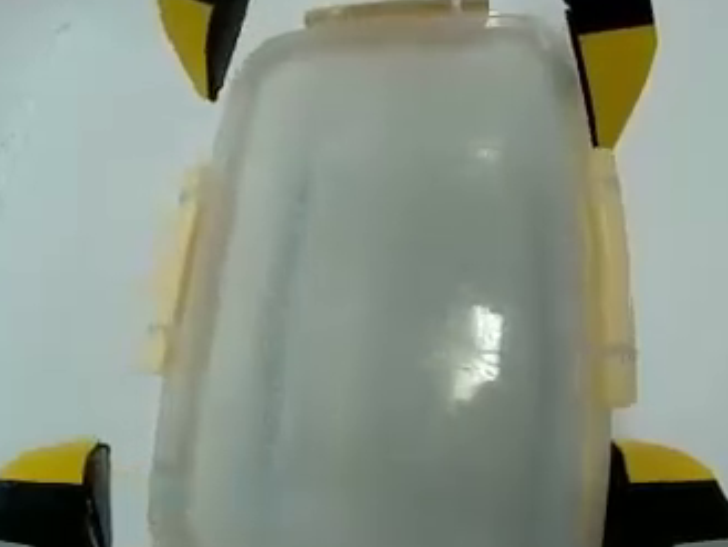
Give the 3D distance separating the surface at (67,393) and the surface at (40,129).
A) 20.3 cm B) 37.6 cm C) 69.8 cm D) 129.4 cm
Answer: A
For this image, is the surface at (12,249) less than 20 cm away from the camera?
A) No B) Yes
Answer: A
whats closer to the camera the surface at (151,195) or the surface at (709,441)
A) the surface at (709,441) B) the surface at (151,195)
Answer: A
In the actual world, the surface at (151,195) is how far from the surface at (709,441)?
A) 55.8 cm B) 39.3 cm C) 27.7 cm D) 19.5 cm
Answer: C
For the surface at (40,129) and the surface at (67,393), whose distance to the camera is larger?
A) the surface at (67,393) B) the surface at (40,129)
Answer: B
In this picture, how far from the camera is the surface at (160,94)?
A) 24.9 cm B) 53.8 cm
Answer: A
